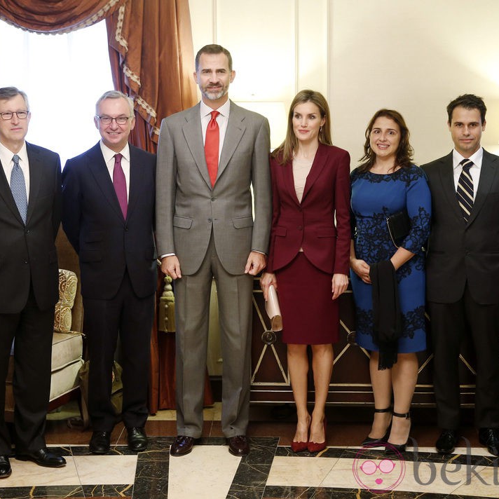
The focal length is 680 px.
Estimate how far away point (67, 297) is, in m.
3.781
